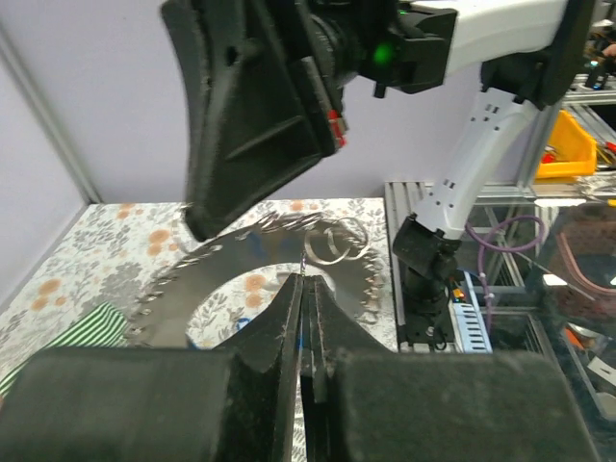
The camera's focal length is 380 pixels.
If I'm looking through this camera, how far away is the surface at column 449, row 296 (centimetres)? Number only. 61.2
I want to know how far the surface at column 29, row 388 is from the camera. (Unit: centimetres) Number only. 3.1
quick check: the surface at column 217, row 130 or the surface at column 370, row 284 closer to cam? surface at column 217, row 130
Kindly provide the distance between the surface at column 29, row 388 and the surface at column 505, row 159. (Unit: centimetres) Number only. 89.3
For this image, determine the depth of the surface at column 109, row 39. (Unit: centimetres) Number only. 69.3
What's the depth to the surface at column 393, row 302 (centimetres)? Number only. 62.5
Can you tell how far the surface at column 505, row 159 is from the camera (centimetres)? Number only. 78.9
